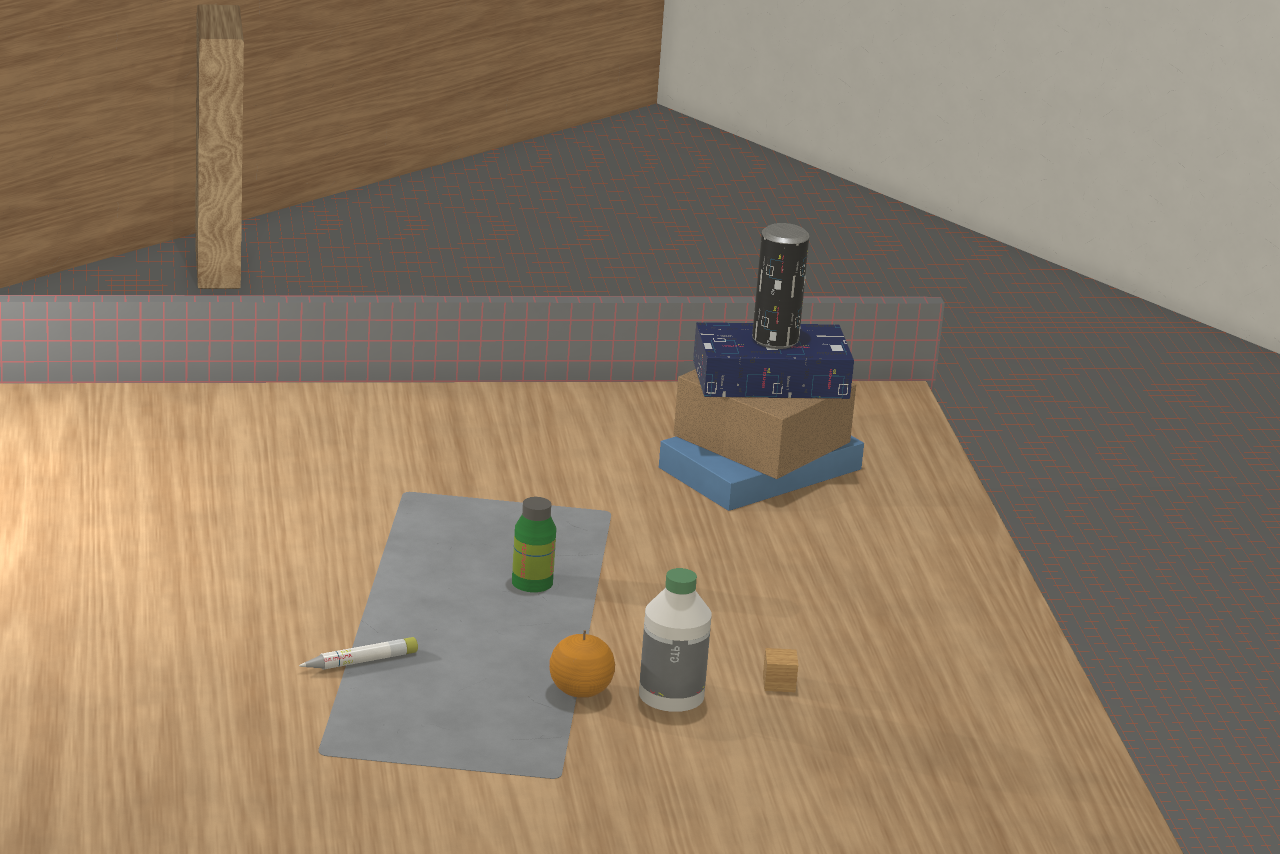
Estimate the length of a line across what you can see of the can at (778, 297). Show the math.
Real span ≈ 14.2 cm
Endpoints: (774, 348), (786, 223)
Apparent span = √((786 - 774)² + (348 - 223)²) = 126 px
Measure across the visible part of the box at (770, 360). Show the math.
Real span ≈ 18.0 cm
Endpoints: (693, 359), (853, 362)
Apparent span = √((853 - 693)² + (362 - 359)²) = 160 px
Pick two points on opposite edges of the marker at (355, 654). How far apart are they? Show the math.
Real span ≈ 12.3 cm
Endpoints: (299, 665), (417, 644)
Apparent span = √((417 - 299)² + (665 - 644)²) = 120 px
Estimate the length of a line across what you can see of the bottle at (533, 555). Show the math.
Real span ≈ 10.2 cm
Endpoints: (531, 591), (537, 497)
Apparent span = √((537 - 531)² + (591 - 497)²) = 94 px
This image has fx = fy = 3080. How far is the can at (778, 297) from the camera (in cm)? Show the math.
Distance = focal length × real span / apparent span = 3080 × 14.2 / 126 = 347.1 cm
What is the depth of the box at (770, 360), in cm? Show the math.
Distance = focal length × real span / apparent span = 3080 × 18.0 / 160 = 346.5 cm
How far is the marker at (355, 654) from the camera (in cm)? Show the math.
Distance = focal length × real span / apparent span = 3080 × 12.3 / 120 = 315.7 cm
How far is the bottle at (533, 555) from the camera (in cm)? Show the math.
Distance = focal length × real span / apparent span = 3080 × 10.2 / 94 = 334.2 cm
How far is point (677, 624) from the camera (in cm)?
300.3
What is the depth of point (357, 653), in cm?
307.5
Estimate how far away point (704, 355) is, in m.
3.44
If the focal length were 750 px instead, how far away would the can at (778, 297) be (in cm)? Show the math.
Distance = focal length × real span / apparent span = 750 × 14.2 / 126 = 84.5 cm
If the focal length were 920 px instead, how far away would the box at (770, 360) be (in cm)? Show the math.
Distance = focal length × real span / apparent span = 920 × 18.0 / 160 = 103.5 cm
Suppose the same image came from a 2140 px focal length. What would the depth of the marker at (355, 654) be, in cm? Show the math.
Distance = focal length × real span / apparent span = 2140 × 12.3 / 120 = 219.3 cm
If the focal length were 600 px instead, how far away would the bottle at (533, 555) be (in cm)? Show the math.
Distance = focal length × real span / apparent span = 600 × 10.2 / 94 = 65.1 cm
